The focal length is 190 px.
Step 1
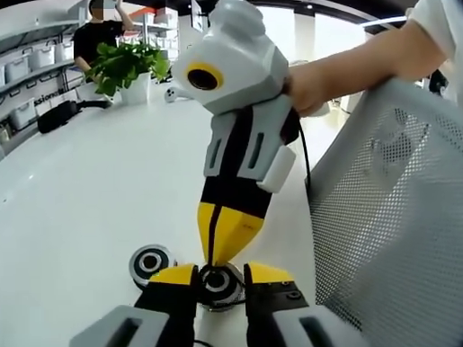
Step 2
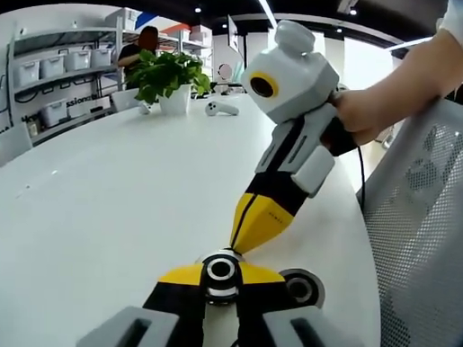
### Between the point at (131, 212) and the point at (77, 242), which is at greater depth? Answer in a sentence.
The point at (131, 212), it's more distant.

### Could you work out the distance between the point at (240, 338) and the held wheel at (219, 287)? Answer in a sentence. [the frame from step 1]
They're about 46 millimeters apart.

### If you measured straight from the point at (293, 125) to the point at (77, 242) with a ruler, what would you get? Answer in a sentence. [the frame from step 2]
They're about 255 millimeters apart.

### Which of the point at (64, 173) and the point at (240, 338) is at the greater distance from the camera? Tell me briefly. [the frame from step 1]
The point at (64, 173), by depth.

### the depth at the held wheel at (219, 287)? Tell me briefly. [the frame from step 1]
About 122 millimeters from the camera.

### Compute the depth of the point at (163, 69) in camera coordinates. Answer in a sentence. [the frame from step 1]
The camera is 647 millimeters from the point at (163, 69).

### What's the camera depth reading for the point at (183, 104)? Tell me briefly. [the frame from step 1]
Close to 611 millimeters.

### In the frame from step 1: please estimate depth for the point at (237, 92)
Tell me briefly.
130 millimeters or so.

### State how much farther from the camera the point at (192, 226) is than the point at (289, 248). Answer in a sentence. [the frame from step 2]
The point at (192, 226) is farther by 26 millimeters.

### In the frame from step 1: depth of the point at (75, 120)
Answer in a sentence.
That's 603 millimeters.

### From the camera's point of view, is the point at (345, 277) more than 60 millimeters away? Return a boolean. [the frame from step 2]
True

